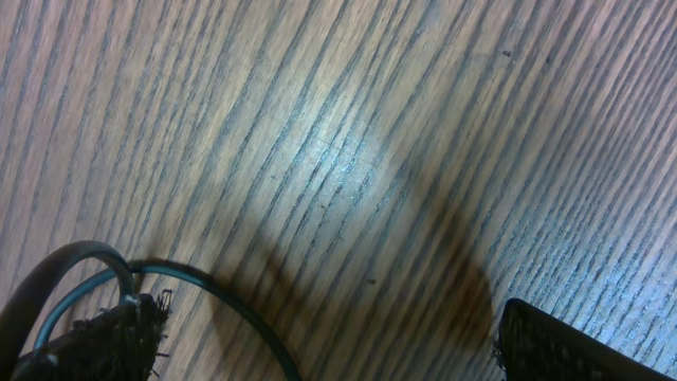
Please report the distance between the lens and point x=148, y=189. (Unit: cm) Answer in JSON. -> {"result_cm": 12.5}
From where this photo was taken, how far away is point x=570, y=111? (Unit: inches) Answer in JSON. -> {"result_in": 3.8}
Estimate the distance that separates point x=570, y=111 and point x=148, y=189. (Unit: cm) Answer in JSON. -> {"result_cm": 14.0}
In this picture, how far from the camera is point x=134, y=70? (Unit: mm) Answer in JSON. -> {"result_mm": 123}
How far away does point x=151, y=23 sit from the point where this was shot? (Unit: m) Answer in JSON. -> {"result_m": 0.121}
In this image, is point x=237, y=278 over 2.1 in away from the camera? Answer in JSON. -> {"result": true}
